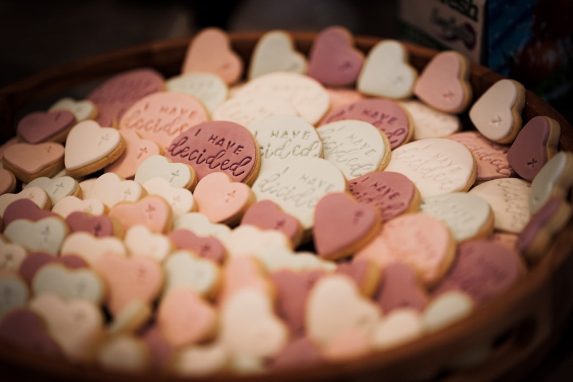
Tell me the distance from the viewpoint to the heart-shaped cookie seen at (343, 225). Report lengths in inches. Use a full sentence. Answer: Measured from the camera, the heart-shaped cookie seen at (343, 225) is 22.0 inches away.
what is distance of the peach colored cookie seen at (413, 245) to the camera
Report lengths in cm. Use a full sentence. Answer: In this image, the depth of the peach colored cookie seen at (413, 245) is roughly 54.6 centimeters.
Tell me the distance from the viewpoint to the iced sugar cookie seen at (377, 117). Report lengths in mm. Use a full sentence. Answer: Seen from the camera, the iced sugar cookie seen at (377, 117) lies at a depth of 657 millimeters.
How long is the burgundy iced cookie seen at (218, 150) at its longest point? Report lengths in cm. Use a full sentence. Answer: A ruler laid along the burgundy iced cookie seen at (218, 150) would read about 6.4 centimeters.
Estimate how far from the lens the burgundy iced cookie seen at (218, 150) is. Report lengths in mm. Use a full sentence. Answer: In this image, the depth of the burgundy iced cookie seen at (218, 150) is roughly 630 millimeters.
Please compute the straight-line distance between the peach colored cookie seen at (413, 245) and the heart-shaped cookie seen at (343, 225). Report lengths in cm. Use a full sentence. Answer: The straight-line distance between the peach colored cookie seen at (413, 245) and the heart-shaped cookie seen at (343, 225) is 4.7 centimeters.
